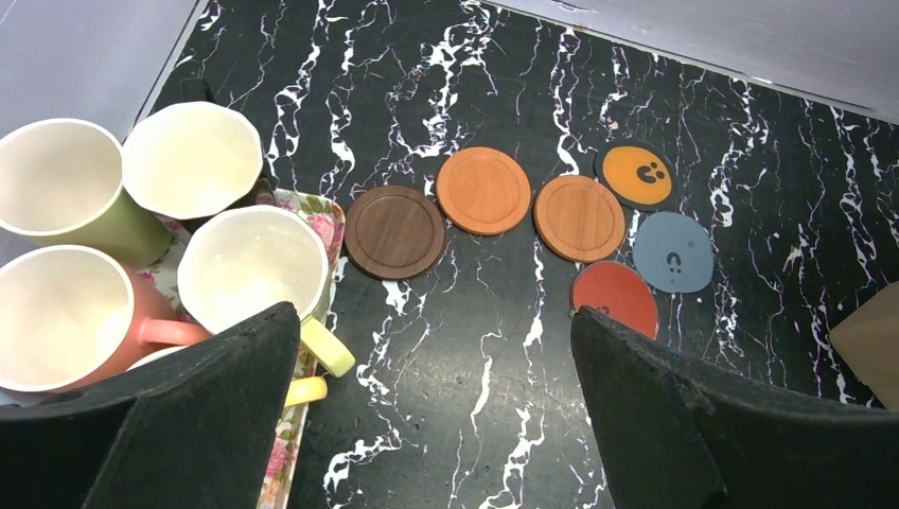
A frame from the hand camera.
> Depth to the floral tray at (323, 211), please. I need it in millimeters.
400
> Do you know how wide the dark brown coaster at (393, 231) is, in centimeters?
8.7
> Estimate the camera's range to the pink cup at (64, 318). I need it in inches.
11.8
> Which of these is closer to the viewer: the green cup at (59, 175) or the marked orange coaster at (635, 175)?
green cup
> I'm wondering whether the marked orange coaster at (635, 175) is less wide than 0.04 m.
No
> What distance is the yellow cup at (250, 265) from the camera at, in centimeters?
26.7
